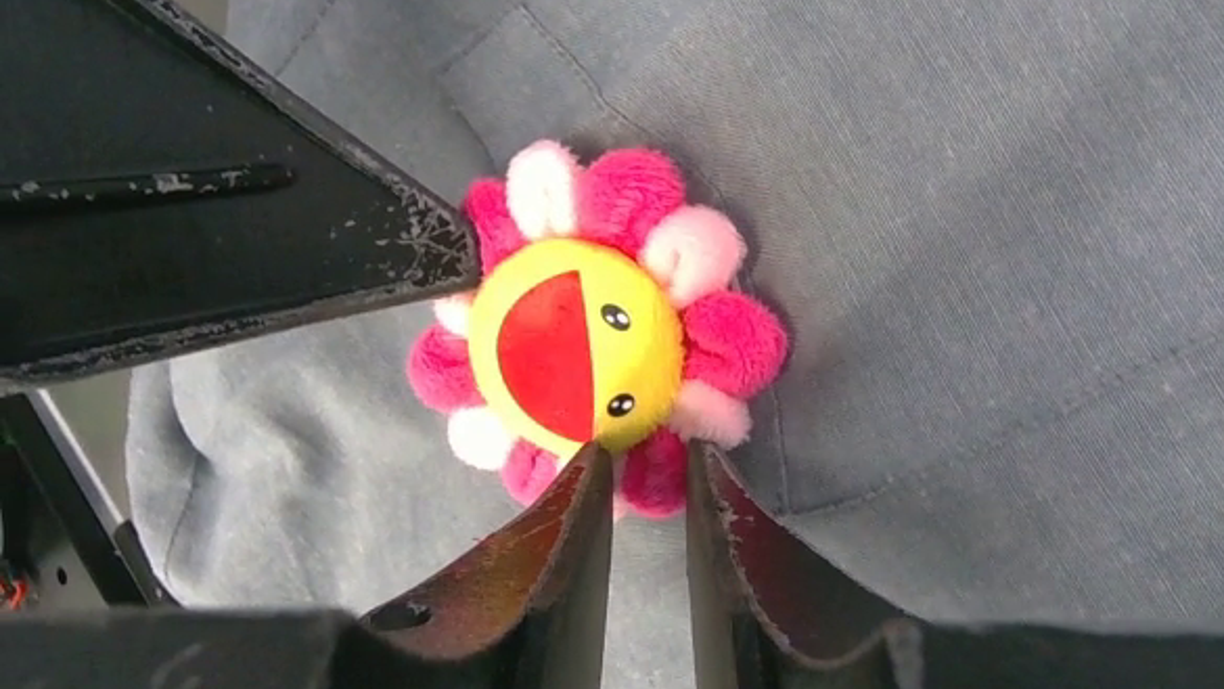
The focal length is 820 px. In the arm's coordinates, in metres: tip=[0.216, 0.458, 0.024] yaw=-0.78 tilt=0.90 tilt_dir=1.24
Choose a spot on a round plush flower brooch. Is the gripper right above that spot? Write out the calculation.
Round plush flower brooch: at (607, 331)
Going straight down, the gripper lands at: (648, 451)
Error right in the picture ≈ 0.000 m
Error up in the picture ≈ 0.023 m
Picture right, in the arm's axes = (cos(yaw), sin(yaw)) = (cos(-0.78), sin(-0.78)) = (0.711, -0.703)
Picture up, in the arm's axes = (-sin(yaw), cos(yaw)) = (0.703, 0.711)
Move = error right * picture right + error up * picture up = 0.000 * (0.711, -0.703) + 0.023 * (0.703, 0.711) = (0.016, 0.016) m
New position = tip + move = (0.216, 0.458) + (0.016, 0.016) = (0.232, 0.474) m
Length of the move = sqrt(0.016^2 + 0.016^2) = 0.023 m
Lined up (within 0.02 m)? 0.023 >= 0.02, so no
